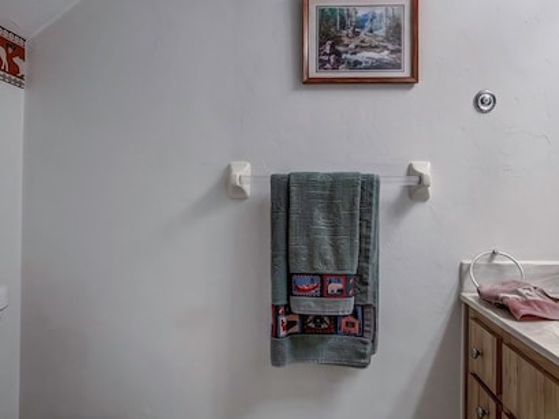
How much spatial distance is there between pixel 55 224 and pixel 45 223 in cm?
4

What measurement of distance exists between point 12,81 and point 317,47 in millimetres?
1097

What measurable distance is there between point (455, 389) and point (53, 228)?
1562 mm

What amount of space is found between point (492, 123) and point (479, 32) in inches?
12.9

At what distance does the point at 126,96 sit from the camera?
1.33 meters

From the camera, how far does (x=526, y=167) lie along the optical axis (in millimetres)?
1196

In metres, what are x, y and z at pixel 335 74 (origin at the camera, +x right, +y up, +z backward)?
(0.20, 0.48, -1.23)

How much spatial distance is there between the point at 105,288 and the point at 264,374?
656 mm

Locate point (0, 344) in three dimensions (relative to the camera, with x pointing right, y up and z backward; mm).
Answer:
(-981, -474, -1374)

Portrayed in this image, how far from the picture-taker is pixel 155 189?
1.34 metres

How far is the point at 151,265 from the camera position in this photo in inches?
53.1

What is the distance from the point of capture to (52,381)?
4.65 ft

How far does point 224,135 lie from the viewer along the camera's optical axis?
1.30 m

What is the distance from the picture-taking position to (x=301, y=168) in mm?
1278

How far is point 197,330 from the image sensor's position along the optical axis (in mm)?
1343

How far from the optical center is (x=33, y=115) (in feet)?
4.52

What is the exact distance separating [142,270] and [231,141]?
0.57m

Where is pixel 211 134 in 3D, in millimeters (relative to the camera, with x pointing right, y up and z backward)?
(-243, 277, -1306)
